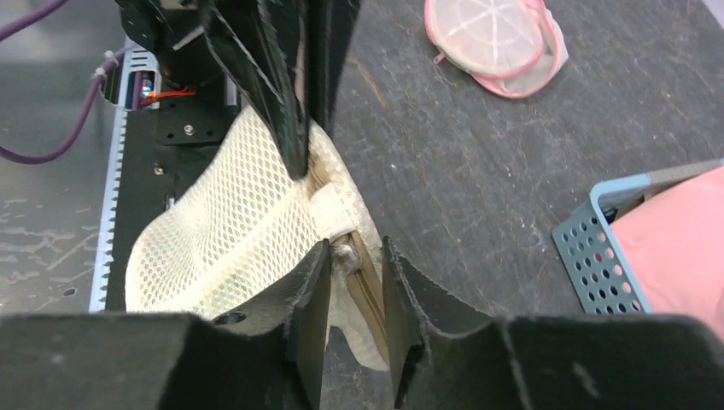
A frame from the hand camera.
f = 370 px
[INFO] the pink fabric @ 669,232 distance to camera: 31.7 cm
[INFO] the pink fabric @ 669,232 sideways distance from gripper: right: 27.0 cm
